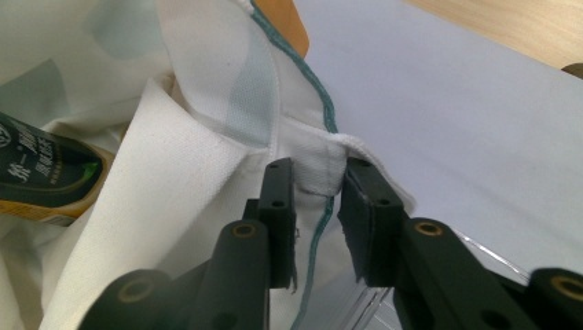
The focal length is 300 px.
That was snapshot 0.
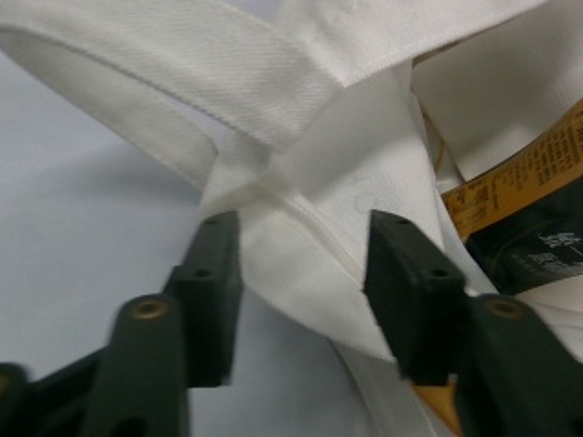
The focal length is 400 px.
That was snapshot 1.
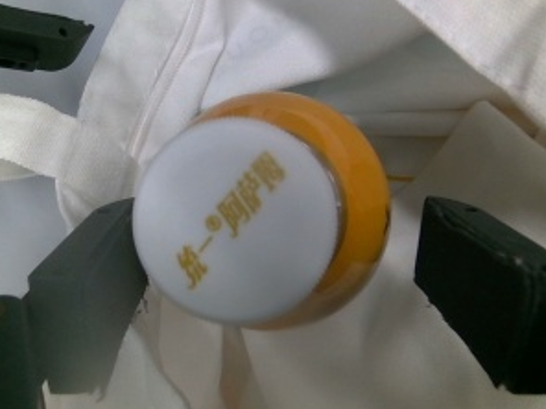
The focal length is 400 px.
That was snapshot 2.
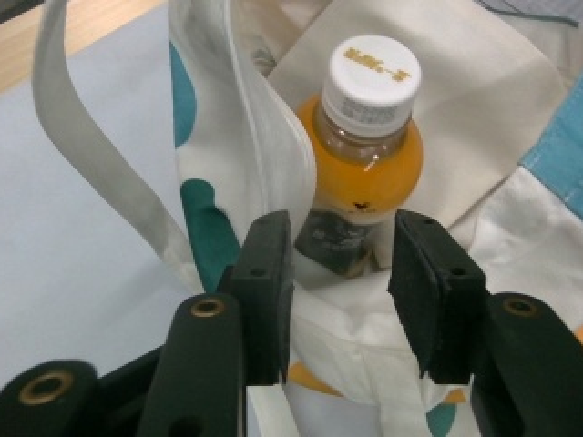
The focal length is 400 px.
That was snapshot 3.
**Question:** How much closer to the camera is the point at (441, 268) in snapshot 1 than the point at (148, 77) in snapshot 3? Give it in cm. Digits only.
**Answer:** 25.3

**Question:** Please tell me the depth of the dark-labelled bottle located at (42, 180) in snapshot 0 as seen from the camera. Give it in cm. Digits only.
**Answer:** 16.1

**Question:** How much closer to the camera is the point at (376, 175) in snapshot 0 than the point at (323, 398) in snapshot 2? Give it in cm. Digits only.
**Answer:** 8.0

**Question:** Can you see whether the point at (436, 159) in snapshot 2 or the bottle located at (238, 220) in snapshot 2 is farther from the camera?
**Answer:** point at (436, 159) in snapshot 2

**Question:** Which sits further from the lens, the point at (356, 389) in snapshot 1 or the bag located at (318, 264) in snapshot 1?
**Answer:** point at (356, 389) in snapshot 1

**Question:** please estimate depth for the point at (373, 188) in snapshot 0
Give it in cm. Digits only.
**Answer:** 8.4

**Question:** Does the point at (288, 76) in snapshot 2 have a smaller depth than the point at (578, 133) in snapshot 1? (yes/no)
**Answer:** no

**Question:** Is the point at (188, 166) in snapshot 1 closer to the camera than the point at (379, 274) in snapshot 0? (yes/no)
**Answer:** no

